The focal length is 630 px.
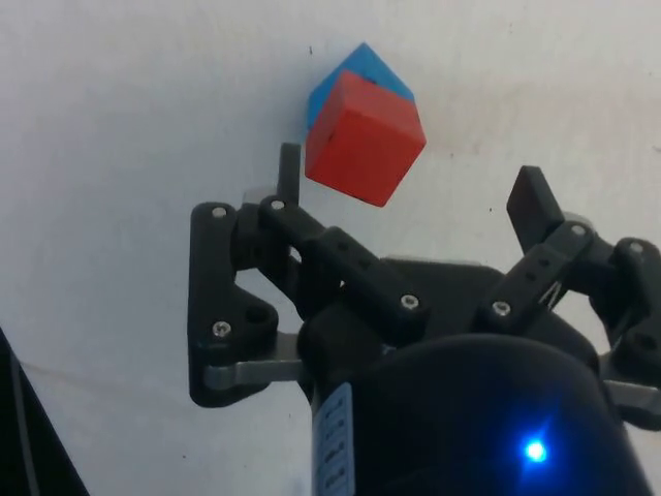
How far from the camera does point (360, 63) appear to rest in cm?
38.0

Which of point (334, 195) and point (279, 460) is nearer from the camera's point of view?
point (334, 195)

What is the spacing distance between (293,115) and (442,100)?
10.1cm

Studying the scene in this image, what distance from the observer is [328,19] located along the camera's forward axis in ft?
1.288

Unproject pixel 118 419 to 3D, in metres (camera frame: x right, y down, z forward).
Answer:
(-0.214, 0.160, 0.631)

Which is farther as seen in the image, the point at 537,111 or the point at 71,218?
the point at 71,218

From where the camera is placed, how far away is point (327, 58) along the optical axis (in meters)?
0.408

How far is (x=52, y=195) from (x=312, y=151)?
22.8cm

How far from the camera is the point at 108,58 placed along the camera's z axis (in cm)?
40.7

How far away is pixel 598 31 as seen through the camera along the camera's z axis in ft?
1.310

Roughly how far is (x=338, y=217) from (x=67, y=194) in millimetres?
202

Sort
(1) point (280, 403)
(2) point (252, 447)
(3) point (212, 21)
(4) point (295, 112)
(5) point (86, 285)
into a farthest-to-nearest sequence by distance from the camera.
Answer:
(2) point (252, 447) → (1) point (280, 403) → (5) point (86, 285) → (4) point (295, 112) → (3) point (212, 21)

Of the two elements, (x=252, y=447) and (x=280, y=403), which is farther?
(x=252, y=447)

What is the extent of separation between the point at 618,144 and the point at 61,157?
395 millimetres

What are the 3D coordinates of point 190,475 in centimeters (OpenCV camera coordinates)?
(-15.5, 23.7, 69.2)

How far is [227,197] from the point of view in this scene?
47.2 centimetres

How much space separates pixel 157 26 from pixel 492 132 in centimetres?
23.2

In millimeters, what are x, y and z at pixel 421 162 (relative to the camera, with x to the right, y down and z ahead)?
(65, -70, 455)

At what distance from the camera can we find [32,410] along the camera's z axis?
61.8 centimetres

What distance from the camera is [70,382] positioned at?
59.7 cm

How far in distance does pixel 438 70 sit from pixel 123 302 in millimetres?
319

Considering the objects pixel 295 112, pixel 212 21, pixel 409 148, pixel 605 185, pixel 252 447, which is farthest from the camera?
pixel 252 447

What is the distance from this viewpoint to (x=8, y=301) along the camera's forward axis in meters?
0.534
